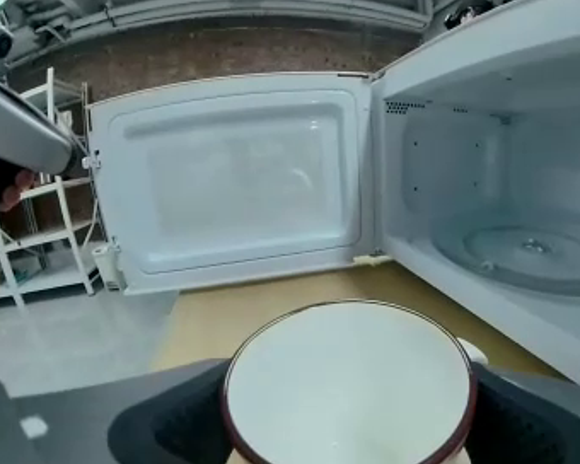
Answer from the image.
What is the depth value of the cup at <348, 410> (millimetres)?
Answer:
57 millimetres.
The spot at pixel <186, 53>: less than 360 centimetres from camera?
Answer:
Yes.
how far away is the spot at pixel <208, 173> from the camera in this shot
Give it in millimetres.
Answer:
306 millimetres.
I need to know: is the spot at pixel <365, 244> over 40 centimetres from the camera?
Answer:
No.
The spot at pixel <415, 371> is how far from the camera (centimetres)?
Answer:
5.9 centimetres.
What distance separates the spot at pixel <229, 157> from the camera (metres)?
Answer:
0.302 metres.
